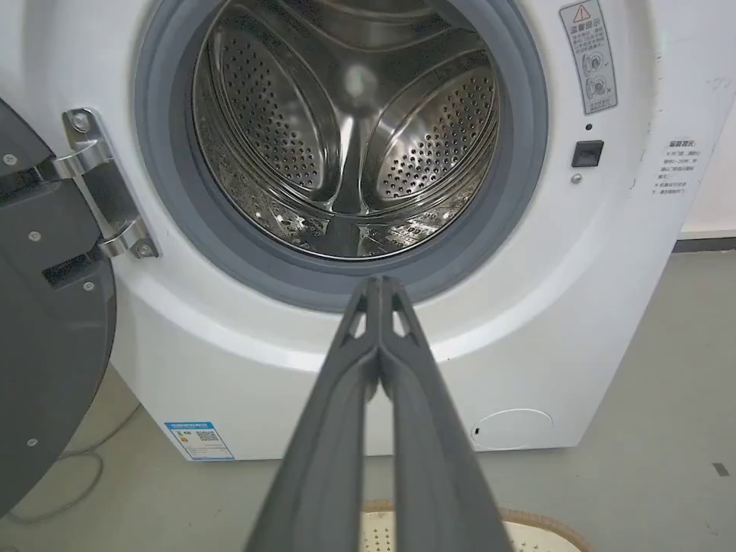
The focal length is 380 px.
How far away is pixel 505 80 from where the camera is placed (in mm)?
273

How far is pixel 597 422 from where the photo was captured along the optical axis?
61.1cm

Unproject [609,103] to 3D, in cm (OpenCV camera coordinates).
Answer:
(18.9, -13.6, 27.9)

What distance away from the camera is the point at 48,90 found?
0.937ft

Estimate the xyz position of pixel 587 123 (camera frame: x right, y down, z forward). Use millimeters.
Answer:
(177, -123, 290)

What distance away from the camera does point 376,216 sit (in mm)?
457

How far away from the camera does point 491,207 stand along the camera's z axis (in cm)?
34.7

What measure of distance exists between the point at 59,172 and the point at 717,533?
33.26 inches

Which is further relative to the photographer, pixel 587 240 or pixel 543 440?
pixel 543 440

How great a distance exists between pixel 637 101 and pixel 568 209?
0.101 m

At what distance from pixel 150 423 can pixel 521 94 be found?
2.587 feet

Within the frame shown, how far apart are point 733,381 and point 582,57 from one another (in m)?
0.729

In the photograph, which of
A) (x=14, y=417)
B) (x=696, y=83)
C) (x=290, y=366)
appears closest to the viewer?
(x=696, y=83)

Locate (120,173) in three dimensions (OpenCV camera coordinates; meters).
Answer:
(-0.214, -0.089, 0.329)

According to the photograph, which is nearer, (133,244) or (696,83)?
(696,83)

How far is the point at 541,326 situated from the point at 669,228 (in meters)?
0.152

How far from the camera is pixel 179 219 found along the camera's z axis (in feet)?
1.175

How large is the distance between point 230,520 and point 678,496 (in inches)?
25.64

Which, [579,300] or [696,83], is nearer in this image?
[696,83]

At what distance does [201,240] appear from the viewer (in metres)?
0.371

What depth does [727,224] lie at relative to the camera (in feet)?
2.896

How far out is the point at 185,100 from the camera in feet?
1.051

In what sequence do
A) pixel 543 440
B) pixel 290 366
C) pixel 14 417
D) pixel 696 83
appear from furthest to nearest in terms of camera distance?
pixel 543 440 > pixel 290 366 > pixel 14 417 > pixel 696 83
